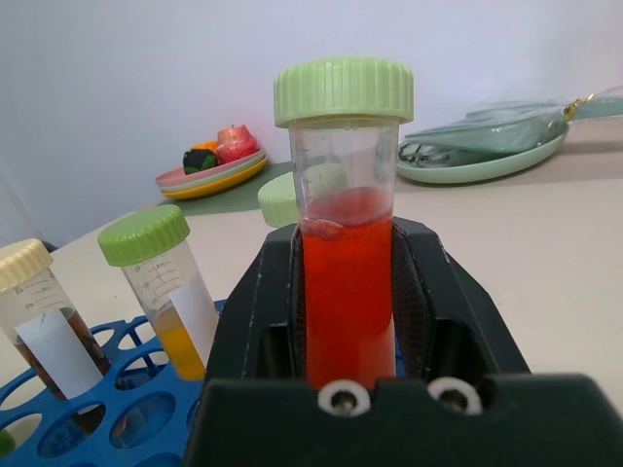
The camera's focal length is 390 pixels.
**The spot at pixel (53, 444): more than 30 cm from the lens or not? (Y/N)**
N.

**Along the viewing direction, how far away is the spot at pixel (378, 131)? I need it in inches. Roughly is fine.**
3 in.

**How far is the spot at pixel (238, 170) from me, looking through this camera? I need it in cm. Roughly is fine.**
63 cm.

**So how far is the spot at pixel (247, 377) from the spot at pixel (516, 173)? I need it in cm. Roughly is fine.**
39 cm.

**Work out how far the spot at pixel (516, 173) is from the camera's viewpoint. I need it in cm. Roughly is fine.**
38 cm.

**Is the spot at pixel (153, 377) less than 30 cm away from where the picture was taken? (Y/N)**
Y.

